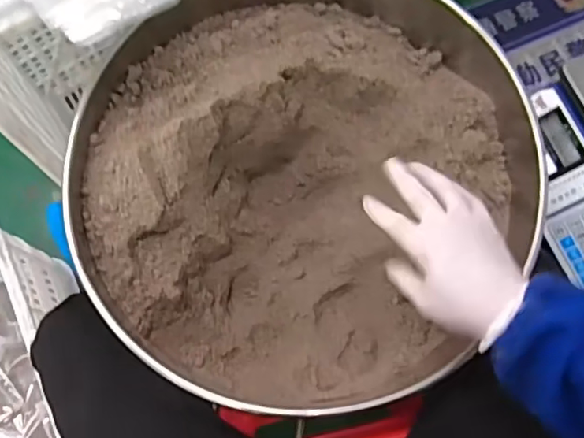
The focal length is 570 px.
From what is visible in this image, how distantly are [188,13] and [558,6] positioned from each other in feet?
1.899

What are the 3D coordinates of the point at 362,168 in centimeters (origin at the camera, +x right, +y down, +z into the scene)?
(8.8, -6.2, 73.8)

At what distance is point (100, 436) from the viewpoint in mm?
529

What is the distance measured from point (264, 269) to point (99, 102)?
11.44 inches

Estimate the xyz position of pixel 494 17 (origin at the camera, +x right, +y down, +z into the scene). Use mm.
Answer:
(309, -306, 920)

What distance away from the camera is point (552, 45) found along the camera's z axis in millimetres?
911

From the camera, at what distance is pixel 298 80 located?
0.675 metres

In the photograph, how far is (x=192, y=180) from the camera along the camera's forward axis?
0.627 metres

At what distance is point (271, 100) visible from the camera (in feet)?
2.129

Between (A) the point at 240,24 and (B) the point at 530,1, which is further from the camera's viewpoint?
(B) the point at 530,1

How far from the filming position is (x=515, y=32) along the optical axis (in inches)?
36.13

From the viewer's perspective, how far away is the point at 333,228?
789 mm

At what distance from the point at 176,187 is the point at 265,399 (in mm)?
298

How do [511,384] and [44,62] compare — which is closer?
[511,384]

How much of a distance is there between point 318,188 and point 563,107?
334 millimetres

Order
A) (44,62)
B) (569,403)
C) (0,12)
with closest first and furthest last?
(569,403)
(0,12)
(44,62)

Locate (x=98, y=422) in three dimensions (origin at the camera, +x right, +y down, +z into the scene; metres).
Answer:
(-0.188, 0.198, 0.533)

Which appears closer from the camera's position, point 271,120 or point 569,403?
point 569,403

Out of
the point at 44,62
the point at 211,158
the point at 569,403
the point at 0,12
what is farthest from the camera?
the point at 44,62

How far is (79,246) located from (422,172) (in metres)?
0.360

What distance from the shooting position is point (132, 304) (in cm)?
62.4

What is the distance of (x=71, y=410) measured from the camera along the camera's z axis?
559 millimetres

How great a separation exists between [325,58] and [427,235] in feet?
0.924
